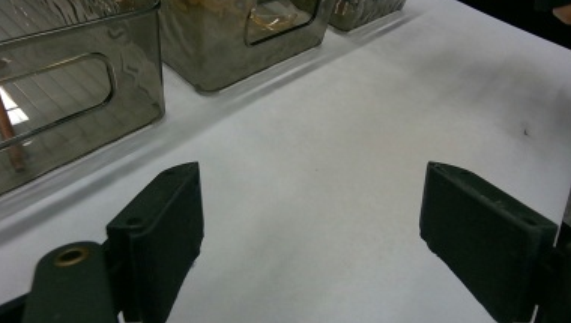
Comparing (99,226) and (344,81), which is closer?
(99,226)

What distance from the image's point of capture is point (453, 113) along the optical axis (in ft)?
0.959

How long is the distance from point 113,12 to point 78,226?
129 mm

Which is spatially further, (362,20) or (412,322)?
(362,20)

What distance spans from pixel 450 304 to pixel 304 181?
104 millimetres

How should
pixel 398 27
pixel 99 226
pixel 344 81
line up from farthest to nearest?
pixel 398 27, pixel 344 81, pixel 99 226

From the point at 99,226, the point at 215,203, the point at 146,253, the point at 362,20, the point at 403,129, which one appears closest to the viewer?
the point at 146,253

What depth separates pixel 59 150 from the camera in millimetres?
167

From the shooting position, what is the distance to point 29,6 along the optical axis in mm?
264

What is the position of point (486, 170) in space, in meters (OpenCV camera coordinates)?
(0.154, 0.007, 0.249)

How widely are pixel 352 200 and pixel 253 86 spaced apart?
0.396ft

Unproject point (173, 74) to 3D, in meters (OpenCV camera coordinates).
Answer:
(-0.085, -0.066, 0.247)

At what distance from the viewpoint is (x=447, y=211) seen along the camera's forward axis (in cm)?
8.5

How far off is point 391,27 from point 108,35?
330mm

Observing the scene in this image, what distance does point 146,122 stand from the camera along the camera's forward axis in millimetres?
206

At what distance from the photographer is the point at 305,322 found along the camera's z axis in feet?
0.498

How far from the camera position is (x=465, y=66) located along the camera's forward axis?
35.9 centimetres

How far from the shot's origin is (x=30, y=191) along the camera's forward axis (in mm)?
164

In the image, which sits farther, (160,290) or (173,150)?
(173,150)

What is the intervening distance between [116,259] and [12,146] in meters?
0.122

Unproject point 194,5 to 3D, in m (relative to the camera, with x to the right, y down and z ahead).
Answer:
(-0.054, -0.093, 0.192)

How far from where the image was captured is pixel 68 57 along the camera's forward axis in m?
0.141
